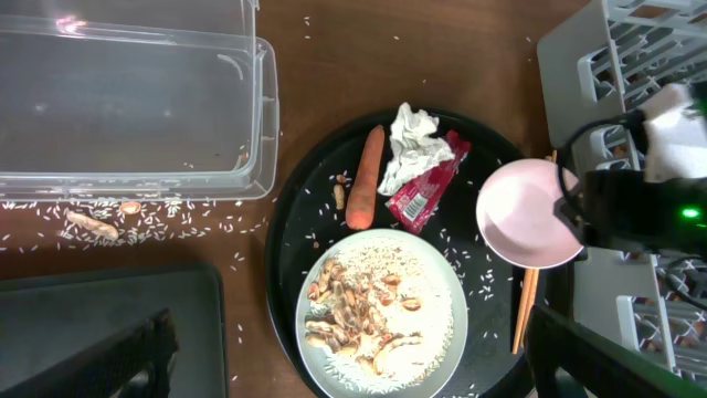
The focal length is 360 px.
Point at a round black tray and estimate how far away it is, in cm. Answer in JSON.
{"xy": [492, 374], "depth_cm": 40.9}
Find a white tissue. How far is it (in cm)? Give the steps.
Position in the image: (421, 150)
Endpoints: (392, 148), (447, 160)
Span in the image = √((447 - 392)² + (160 - 148)²) = 56 px
Real span ≈ 6.4 cm
Depth = focal length × real span / span in the image = 360 × 6.4 / 56 = 41.1 cm
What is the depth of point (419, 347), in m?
0.387
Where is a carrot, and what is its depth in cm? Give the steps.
Position in the image: (361, 198)
Endpoints: (357, 229), (371, 130)
Span in the image = √((371 - 357)² + (229 - 130)²) = 100 px
Real span ≈ 11.6 cm
Depth = focal length × real span / span in the image = 360 × 11.6 / 100 = 41.8 cm
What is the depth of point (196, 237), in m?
0.371
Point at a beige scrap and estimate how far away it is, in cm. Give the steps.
Position in the image: (104, 230)
Endpoints: (66, 215), (119, 235)
Span in the image = √((119 - 66)² + (235 - 215)²) = 57 px
Real span ≈ 5.3 cm
Depth = focal length × real span / span in the image = 360 × 5.3 / 57 = 33.5 cm
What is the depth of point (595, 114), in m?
0.424
